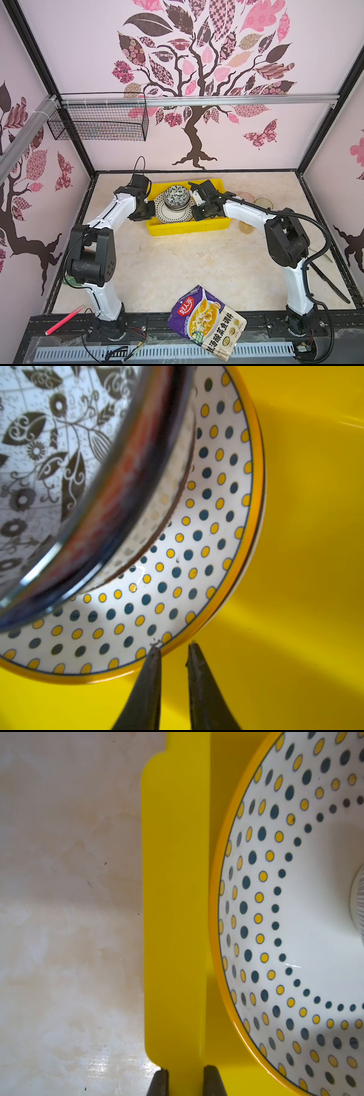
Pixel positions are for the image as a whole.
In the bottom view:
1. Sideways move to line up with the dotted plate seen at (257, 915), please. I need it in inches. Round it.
right by 2 inches
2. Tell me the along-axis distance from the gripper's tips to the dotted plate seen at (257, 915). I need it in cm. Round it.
8 centimeters
